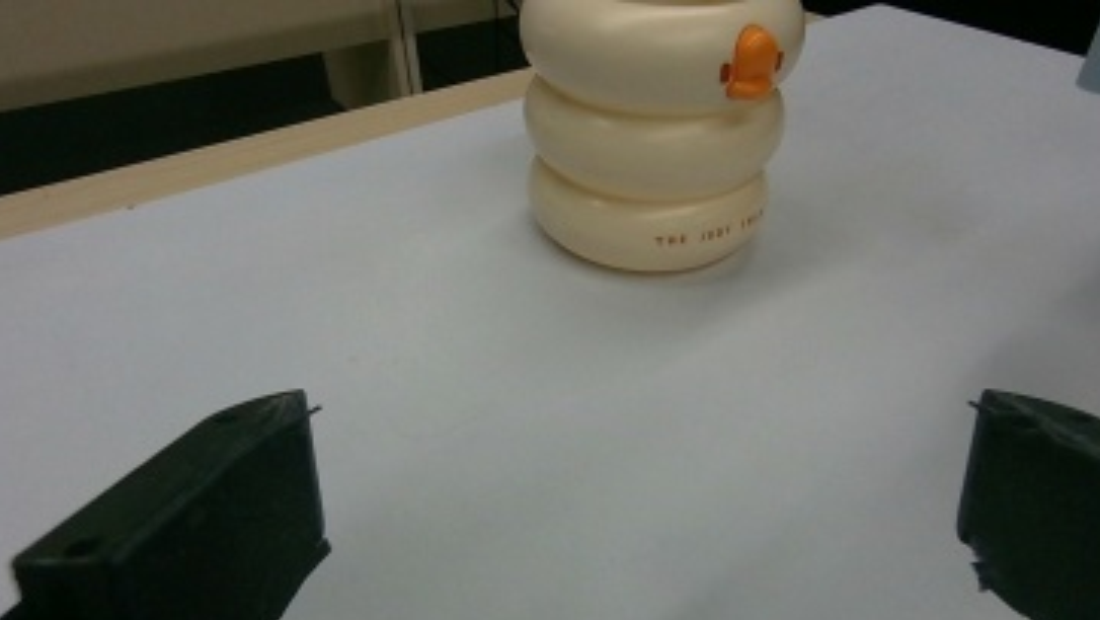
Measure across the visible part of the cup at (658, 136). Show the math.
Real size ≈ 9.7 cm
Endpoints: (530, 136), (782, 136)
Apparent size = 782 - 530 = 252 px
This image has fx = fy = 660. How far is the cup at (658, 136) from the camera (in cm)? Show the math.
Depth = focal length · real size / apparent size = 660 · 9.7 / 252 = 25.4 cm
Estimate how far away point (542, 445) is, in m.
0.21
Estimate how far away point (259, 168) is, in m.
0.36
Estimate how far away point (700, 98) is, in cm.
22.1
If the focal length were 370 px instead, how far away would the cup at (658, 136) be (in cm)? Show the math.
Depth = focal length · real size / apparent size = 370 · 9.7 / 252 = 14.2 cm
